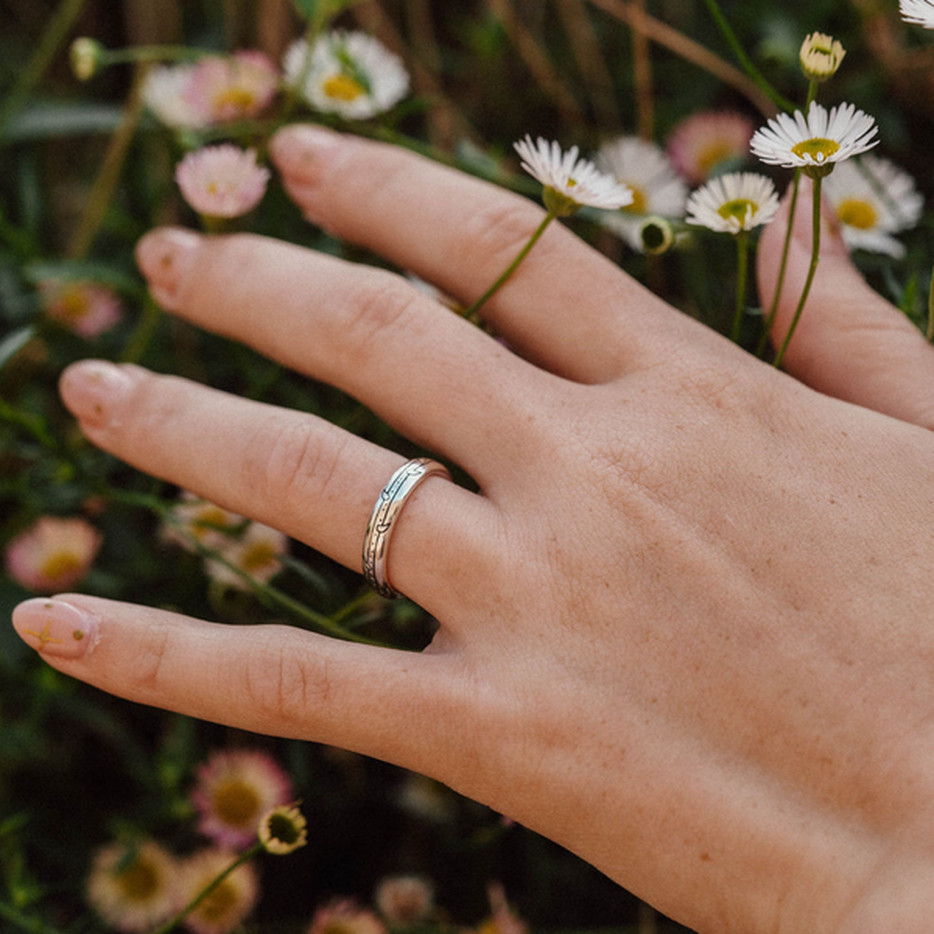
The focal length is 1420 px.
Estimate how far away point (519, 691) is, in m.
0.196
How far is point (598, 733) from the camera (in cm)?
19.3
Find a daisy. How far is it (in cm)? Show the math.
Pixel: (814, 139)
Edge pixels: (751, 148), (877, 128)
Span in pixels = sqrt((877 - 751)^2 + (148 - 128)^2) = 128 px
Real span ≈ 1.8 cm
Depth = focal length * real span / span in pixels = 1420 * 1.8 / 128 = 20.0 cm
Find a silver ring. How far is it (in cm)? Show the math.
Pixel: (389, 517)
Edge pixels: (368, 582), (417, 458)
Span in pixels = sqrt((417 - 368)^2 + (582 - 458)^2) = 133 px
Real span ≈ 2.0 cm
Depth = focal length * real span / span in pixels = 1420 * 2.0 / 133 = 21.4 cm
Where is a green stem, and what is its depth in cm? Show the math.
Pixel: (810, 273)
Edge pixels: (777, 368), (822, 179)
Span in pixels = sqrt((822 - 777)^2 + (368 - 179)^2) = 194 px
Real span ≈ 2.7 cm
Depth = focal length * real span / span in pixels = 1420 * 2.7 / 194 = 19.8 cm
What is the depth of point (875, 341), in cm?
21.8
